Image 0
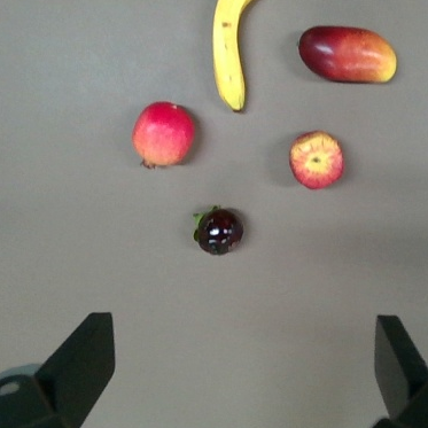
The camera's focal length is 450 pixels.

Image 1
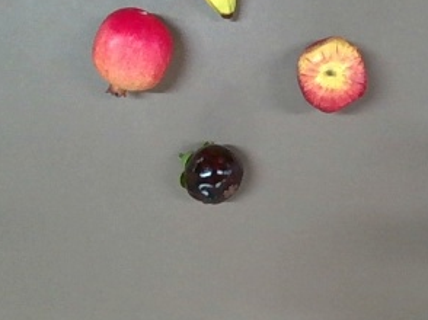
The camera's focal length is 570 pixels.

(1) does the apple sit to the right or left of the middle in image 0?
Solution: right
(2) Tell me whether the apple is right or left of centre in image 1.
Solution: right
